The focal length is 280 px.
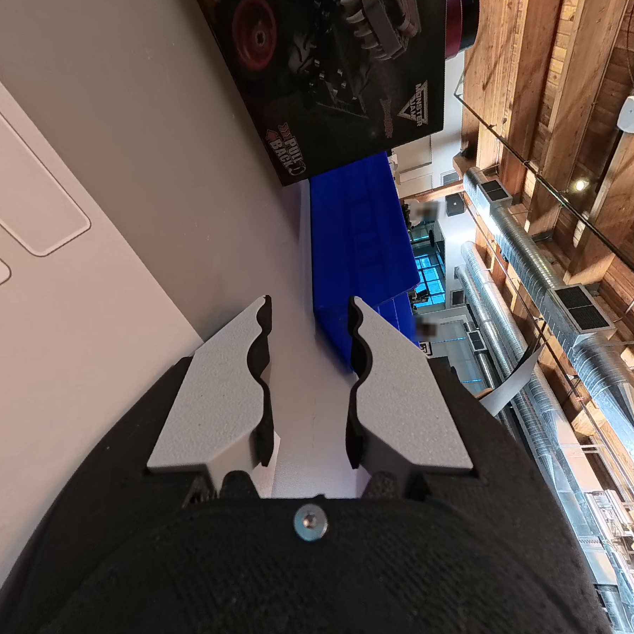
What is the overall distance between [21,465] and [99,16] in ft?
0.46

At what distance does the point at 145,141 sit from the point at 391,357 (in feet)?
0.39

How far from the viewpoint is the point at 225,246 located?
149mm

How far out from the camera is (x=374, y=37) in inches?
7.40

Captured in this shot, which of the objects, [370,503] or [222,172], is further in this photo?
[222,172]

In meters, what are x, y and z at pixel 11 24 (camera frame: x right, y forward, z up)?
(-0.075, 0.069, 0.072)

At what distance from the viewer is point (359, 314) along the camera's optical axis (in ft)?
0.39

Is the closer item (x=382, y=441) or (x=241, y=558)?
(x=241, y=558)

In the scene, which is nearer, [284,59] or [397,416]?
[397,416]

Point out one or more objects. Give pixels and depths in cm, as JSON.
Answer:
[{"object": "dark set box", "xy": [338, 76], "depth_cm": 20.3}, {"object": "pale table", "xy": [154, 168], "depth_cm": 10.9}]

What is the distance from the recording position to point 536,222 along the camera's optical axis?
14.970 feet

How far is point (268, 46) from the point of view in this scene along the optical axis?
0.19 metres

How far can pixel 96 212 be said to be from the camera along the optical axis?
0.08m

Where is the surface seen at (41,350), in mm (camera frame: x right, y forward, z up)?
(-61, 61, -7)

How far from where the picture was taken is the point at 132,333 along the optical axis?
8.4 centimetres

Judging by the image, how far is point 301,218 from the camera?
31.8 centimetres

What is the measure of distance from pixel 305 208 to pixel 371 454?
32.1 cm

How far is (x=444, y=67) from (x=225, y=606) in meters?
0.28
